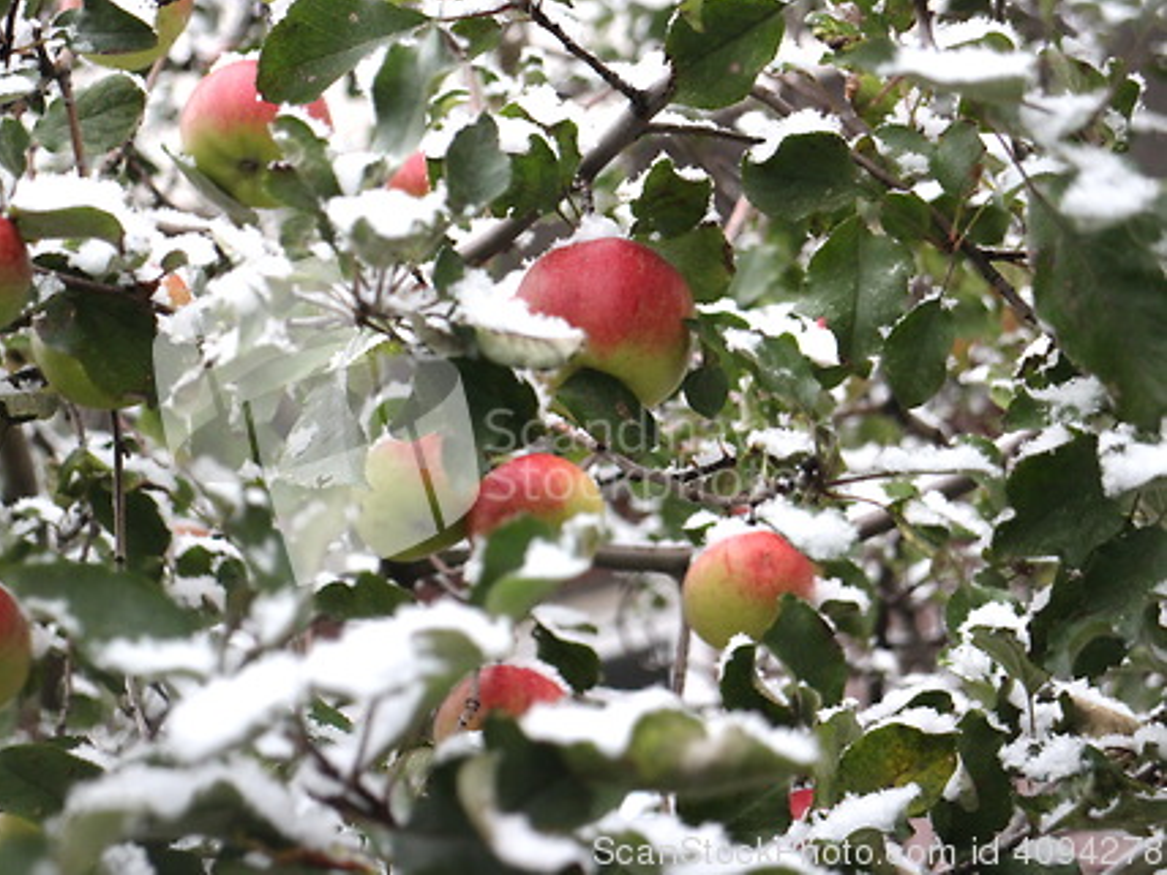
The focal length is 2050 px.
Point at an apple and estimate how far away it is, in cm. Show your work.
Pixel: (617, 312)
Endpoints: (549, 252), (685, 369)
Apparent size = sqrt((685 - 549)**2 + (369 - 252)**2) = 179 px
Actual size ~ 7.4 cm
Depth = focal length * actual size / apparent size = 2050 * 7.4 / 179 = 84.7 cm
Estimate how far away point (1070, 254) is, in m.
0.77
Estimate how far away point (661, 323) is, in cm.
84.2
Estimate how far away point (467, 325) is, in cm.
73.9
